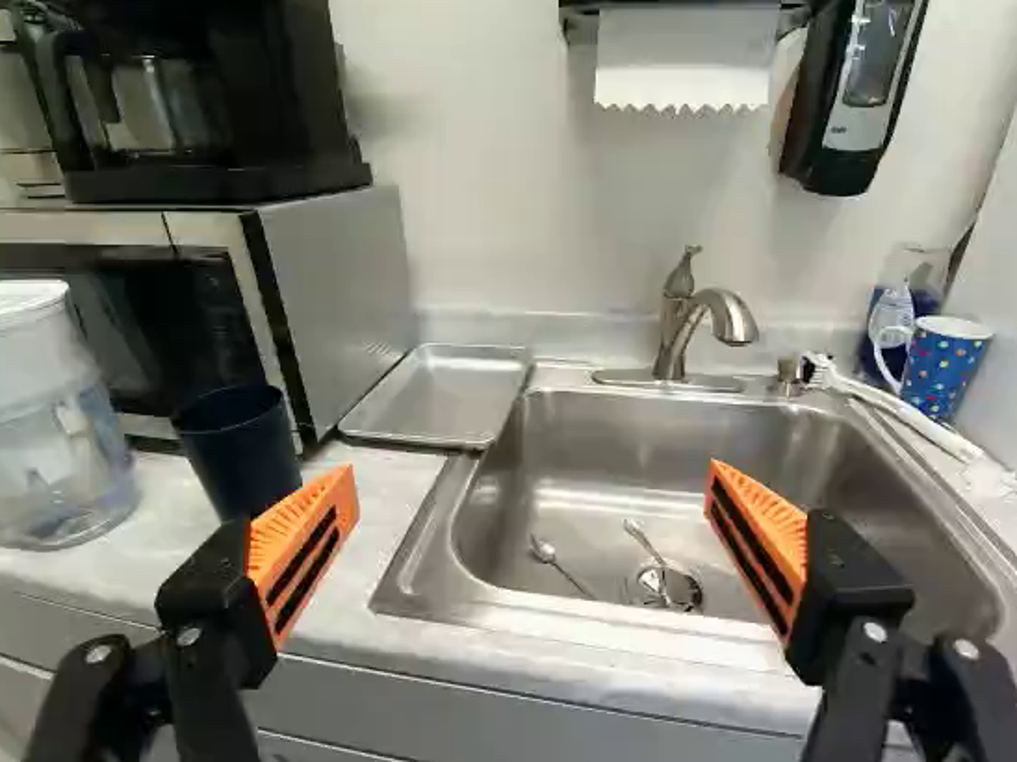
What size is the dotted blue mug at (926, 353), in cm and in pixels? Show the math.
Real span ≈ 12.7 cm
Edge pixels: (903, 398), (945, 318)
Apparent span = sqrt((945 - 903)^2 + (398 - 318)^2) = 90 px
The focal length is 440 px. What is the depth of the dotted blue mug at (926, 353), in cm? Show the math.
Depth = focal length * real span / apparent span = 440 * 12.7 / 90 = 62.1 cm
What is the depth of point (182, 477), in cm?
55.4
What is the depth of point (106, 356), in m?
0.527
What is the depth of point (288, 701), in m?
0.429
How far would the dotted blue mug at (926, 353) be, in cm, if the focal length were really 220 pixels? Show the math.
Depth = focal length * real span / apparent span = 220 * 12.7 / 90 = 31.0 cm
